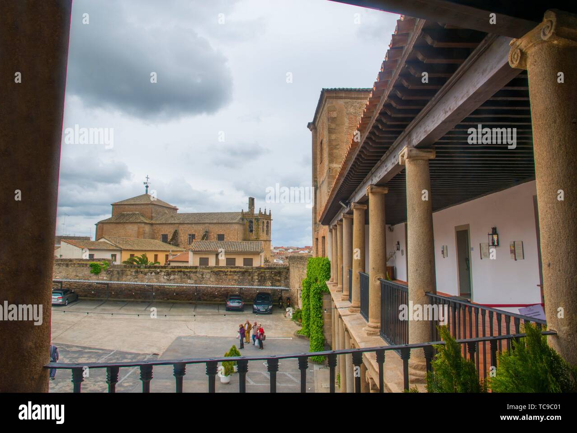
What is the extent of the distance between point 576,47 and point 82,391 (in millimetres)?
13652

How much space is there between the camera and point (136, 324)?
22.3 metres

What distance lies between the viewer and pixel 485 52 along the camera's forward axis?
2.90 metres

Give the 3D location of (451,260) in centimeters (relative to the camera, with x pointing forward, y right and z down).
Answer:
(1101, 506, 136)

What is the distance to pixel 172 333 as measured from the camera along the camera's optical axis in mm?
19945

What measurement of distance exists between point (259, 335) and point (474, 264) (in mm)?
11326

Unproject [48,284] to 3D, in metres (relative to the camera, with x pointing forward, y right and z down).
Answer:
(1.95, -1.31, 0.37)

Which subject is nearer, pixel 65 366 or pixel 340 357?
pixel 65 366

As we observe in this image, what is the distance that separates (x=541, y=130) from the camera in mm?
2279

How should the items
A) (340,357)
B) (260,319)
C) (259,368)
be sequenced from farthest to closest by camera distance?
(260,319) → (259,368) → (340,357)

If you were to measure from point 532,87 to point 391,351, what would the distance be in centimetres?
404

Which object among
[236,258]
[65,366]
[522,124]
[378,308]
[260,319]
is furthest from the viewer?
[236,258]

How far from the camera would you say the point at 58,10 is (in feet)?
6.73

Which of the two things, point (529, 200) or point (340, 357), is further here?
point (340, 357)

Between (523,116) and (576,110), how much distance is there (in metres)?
2.10

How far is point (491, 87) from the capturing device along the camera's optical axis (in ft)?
9.82

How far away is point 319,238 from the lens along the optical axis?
77.8ft

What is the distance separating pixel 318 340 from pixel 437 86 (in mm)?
14867

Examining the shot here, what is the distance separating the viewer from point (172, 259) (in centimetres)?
4696

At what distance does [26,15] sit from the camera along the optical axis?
6.44 feet

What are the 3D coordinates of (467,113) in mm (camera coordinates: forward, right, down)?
(3523, 1771, -1016)

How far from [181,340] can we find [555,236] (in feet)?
61.8
